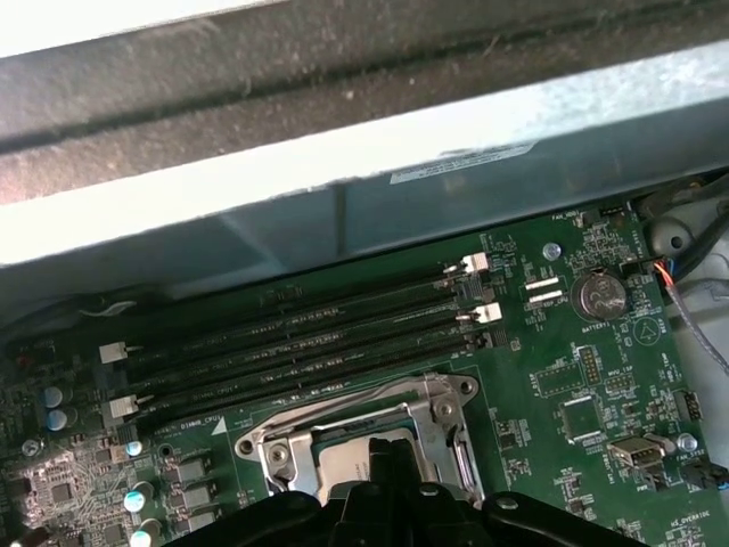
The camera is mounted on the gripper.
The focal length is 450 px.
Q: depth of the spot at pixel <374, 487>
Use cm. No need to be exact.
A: Its depth is about 11 cm.
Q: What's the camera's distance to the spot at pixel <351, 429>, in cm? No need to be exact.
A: Somewhere near 18 cm.
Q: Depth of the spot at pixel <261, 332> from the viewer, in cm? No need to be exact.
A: Close to 19 cm.
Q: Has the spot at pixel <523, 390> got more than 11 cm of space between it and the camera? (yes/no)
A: Yes.
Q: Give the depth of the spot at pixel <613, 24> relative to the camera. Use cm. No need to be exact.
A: It's 5 cm away.
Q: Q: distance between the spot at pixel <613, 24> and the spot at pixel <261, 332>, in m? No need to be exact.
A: Around 0.16 m, point to point.
